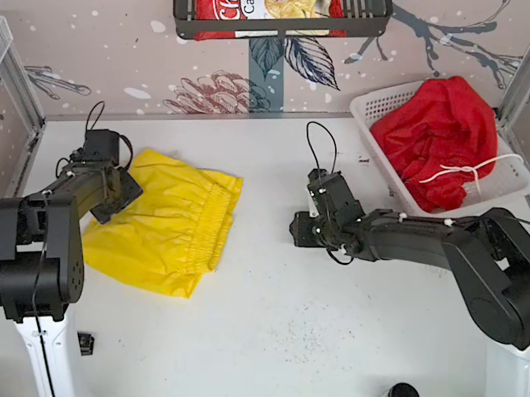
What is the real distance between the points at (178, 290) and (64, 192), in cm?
36.3
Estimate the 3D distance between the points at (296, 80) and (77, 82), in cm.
54.3
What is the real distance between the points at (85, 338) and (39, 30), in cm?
68.0
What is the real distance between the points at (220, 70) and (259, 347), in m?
0.648
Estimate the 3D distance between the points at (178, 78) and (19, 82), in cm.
37.7
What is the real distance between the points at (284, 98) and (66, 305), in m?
0.827
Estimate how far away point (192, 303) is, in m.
0.912
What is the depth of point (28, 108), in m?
1.237
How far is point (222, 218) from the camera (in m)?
1.005
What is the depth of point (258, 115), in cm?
129.6
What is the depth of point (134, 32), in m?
1.120
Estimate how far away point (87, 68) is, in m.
1.190
